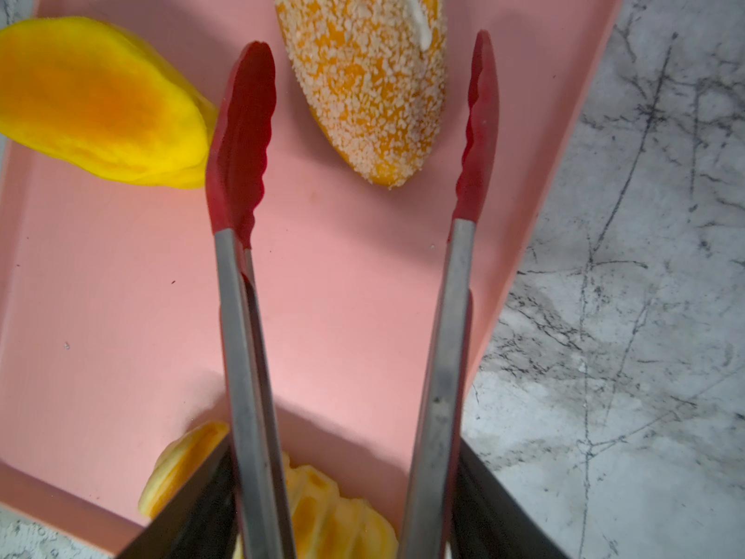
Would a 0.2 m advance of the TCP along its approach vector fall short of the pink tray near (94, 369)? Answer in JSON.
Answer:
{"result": false}
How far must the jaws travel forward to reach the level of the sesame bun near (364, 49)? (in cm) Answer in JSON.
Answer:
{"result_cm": 6.9}
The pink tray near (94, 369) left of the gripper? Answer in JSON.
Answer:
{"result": true}
